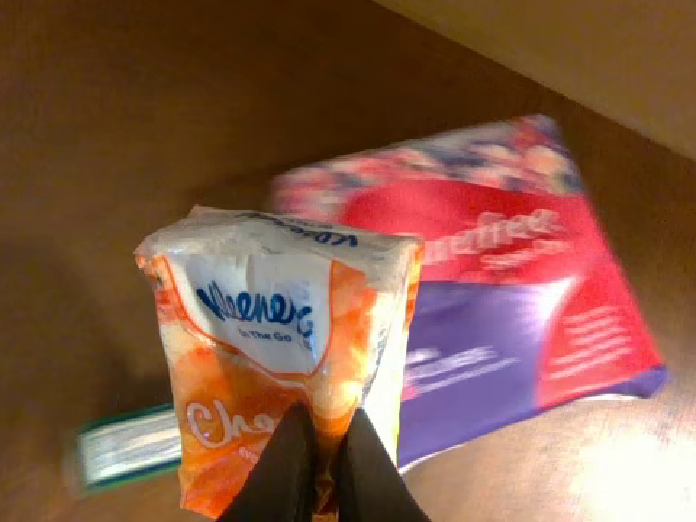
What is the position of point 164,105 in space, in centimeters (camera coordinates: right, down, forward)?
(-9.7, -8.2, 24.2)

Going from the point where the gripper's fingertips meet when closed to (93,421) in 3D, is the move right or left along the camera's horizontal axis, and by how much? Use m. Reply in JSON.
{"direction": "left", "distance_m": 0.106}

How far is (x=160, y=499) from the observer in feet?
0.637

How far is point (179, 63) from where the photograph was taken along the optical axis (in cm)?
25.0

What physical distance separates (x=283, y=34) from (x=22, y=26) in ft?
0.462

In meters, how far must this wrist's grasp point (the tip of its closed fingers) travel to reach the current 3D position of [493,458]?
0.155

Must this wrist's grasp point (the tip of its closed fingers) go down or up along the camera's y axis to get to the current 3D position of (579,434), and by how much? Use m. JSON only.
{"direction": "down", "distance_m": 0.048}

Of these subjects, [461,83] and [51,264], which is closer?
[51,264]

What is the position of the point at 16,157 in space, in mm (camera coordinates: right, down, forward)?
(-164, -51, 224)

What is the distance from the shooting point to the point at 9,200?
21.7cm

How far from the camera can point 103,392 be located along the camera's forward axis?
0.661ft

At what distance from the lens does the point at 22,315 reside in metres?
0.205

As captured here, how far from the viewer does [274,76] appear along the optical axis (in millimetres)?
257

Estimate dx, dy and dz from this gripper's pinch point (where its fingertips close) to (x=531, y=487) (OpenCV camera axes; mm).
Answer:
(89, 70, 125)

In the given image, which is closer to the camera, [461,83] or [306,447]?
[306,447]

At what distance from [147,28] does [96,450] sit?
21.7 cm

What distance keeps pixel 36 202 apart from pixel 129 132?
5.6 cm

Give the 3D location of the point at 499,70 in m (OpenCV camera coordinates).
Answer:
(0.089, -0.112, 0.280)

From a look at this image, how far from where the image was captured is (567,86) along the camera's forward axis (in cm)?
28.2

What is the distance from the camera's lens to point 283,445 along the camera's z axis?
7.4 cm

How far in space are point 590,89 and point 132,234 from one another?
0.267 m

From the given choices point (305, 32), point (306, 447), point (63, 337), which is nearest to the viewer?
point (306, 447)

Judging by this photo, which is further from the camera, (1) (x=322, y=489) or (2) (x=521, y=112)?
(2) (x=521, y=112)

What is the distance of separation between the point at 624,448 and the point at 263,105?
0.819 ft

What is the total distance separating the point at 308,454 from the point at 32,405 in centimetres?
17.8

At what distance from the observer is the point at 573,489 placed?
0.728 feet

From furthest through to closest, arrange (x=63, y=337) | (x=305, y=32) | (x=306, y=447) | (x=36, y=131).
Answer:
(x=305, y=32) → (x=36, y=131) → (x=63, y=337) → (x=306, y=447)
